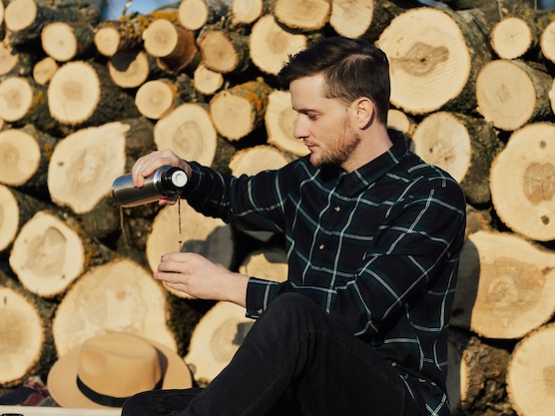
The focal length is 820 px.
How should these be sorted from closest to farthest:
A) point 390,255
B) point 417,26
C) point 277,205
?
point 390,255 → point 277,205 → point 417,26

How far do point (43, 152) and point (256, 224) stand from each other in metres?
2.03

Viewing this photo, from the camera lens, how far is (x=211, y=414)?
6.27 feet

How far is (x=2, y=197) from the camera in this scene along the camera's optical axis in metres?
4.70

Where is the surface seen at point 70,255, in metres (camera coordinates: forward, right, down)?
(4.40, -1.11, 0.26)

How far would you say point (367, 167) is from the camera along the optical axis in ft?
8.45

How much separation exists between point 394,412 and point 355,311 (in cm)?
28

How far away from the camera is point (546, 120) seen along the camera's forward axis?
351 centimetres

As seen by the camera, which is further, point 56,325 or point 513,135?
point 56,325

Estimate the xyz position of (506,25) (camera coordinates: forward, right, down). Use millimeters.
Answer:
(3593, 997, -795)

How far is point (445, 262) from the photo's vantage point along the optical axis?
2422 millimetres

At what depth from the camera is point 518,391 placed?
11.2ft

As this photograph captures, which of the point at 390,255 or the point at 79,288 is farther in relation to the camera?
the point at 79,288

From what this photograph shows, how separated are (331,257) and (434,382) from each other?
19.0 inches

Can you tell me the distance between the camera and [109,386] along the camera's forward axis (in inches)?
143

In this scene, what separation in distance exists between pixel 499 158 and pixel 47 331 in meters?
2.54

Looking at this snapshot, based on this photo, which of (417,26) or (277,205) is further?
(417,26)

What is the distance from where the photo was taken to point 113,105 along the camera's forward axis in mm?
4562

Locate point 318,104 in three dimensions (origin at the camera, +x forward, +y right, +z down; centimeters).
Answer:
(254, 13, -32)

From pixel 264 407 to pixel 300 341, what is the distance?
0.18 meters

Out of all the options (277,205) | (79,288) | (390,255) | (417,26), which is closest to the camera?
(390,255)

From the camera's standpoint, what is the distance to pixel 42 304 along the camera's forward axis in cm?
453

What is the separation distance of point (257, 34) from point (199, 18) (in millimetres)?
453
